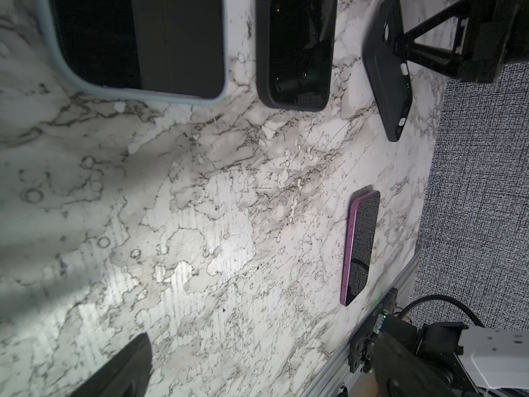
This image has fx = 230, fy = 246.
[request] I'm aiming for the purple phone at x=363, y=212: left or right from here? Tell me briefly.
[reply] Right, that's it.
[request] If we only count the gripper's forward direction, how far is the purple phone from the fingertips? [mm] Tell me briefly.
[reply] Around 203 millimetres to go.
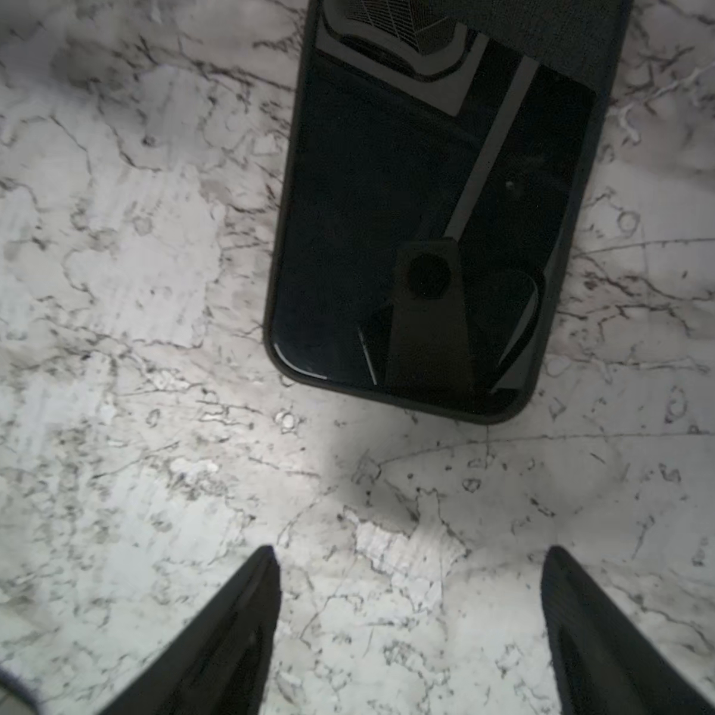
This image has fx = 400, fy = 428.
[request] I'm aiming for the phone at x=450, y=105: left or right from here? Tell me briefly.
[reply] Right, that's it.
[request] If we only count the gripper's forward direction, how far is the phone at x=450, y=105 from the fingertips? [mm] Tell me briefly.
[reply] Around 57 millimetres to go.
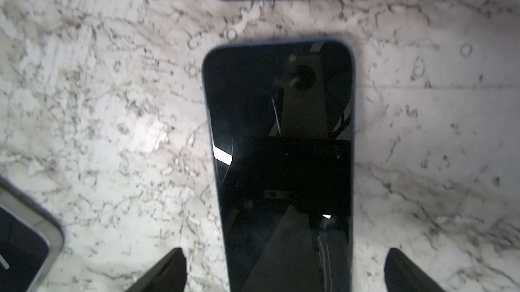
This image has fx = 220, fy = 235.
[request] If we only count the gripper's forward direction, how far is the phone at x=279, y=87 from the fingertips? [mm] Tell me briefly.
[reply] Around 42 millimetres to go.
